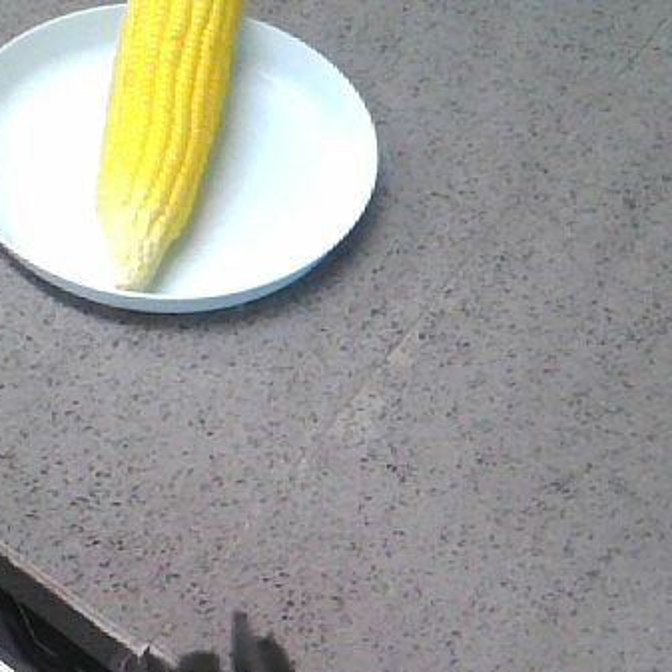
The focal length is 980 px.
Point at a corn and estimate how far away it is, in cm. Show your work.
Pixel: (170, 80)
Edge pixels: (106, 130), (210, 149)
Size in the image = sqrt((210 - 106)^2 + (149 - 130)^2) = 106 px
True size ≈ 4.3 cm
Depth = focal length * true size / size in the image = 980 * 4.3 / 106 = 39.8 cm
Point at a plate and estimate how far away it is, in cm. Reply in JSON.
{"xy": [290, 180], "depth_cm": 44.2}
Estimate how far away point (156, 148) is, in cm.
39.0
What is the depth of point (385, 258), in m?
0.426
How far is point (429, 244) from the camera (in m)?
0.432
